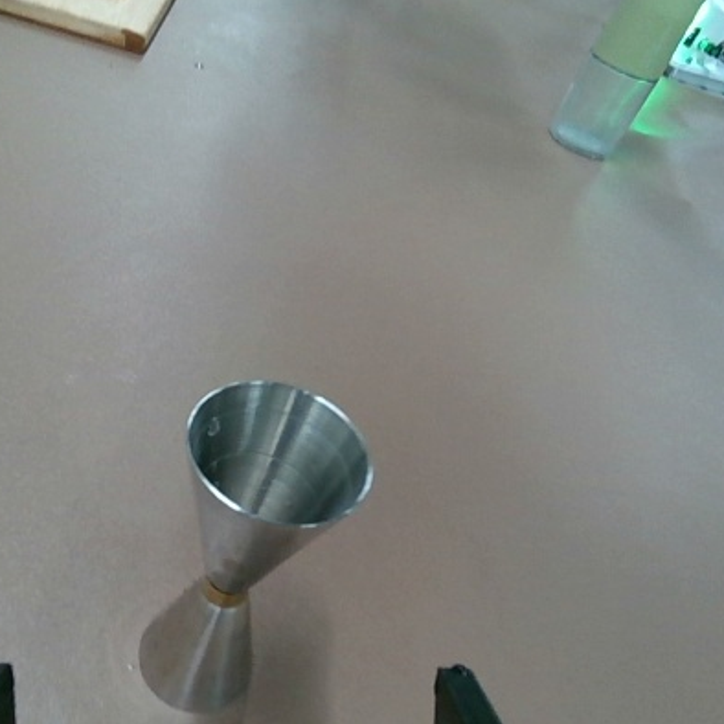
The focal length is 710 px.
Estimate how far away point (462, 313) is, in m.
0.459
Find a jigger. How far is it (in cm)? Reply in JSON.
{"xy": [280, 463], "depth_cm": 19.9}
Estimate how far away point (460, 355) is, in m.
0.426
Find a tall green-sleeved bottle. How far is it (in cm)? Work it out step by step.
Location: (631, 54)
Edges: (604, 32), (664, 67)
Span in pixels = √((664 − 604)² + (67 − 32)²) = 69 px
True span ≈ 6.5 cm
Distance = focal length × true span ÷ span in pixels = 710 × 6.5 ÷ 69 = 66.9 cm
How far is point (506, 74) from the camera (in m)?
0.852
